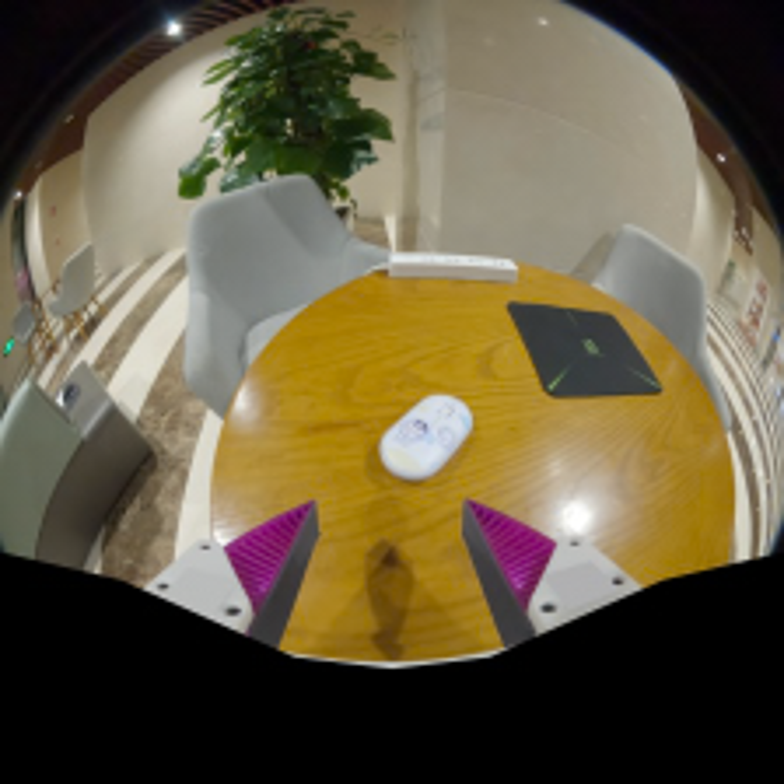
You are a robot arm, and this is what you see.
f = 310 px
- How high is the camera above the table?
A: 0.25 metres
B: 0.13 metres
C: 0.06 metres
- A
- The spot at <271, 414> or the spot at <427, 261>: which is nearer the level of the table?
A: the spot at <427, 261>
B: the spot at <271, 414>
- B
